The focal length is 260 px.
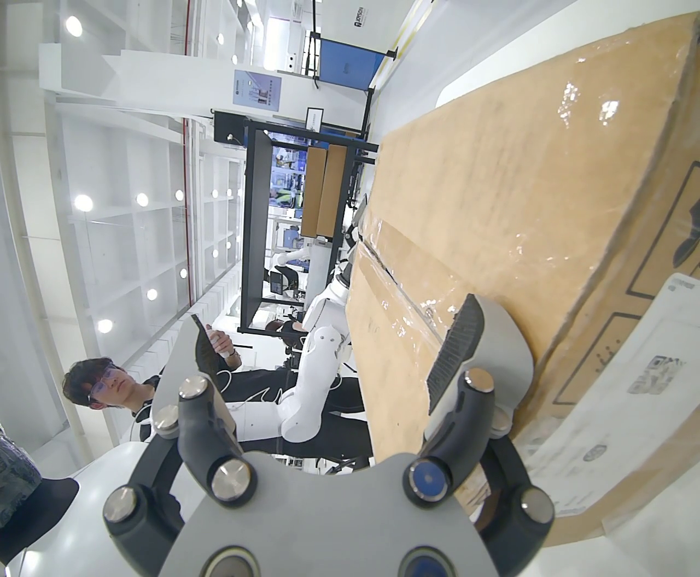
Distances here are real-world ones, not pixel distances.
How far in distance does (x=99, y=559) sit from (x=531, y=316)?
0.549 meters

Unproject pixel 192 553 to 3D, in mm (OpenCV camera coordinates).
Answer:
(-32, 56, 55)

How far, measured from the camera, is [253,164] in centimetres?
85.3

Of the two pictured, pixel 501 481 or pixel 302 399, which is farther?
pixel 302 399

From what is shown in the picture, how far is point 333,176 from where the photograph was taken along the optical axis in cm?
87.1

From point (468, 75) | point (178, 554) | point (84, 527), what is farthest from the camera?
point (468, 75)

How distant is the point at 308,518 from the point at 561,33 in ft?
1.447

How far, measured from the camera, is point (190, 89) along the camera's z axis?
121.56 inches

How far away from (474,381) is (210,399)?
0.068m

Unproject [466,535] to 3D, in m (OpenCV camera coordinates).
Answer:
(0.028, 0.054, 0.057)

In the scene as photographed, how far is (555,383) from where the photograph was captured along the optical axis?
90 millimetres

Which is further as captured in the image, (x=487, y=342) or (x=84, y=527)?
(x=84, y=527)

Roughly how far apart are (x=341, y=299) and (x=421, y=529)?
0.428 m

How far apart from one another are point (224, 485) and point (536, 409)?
10.4cm

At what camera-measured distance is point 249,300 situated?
100.7 cm

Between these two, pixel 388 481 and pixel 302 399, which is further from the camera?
pixel 302 399

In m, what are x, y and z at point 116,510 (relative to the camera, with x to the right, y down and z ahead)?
(-0.052, 0.051, 0.059)

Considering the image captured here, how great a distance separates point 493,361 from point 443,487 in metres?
0.034

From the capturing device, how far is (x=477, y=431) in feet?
0.201

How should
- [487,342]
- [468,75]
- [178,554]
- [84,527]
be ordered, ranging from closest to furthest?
1. [178,554]
2. [487,342]
3. [84,527]
4. [468,75]

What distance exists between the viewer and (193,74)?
3.033m

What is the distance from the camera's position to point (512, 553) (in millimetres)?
57

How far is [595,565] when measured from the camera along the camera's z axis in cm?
16.8
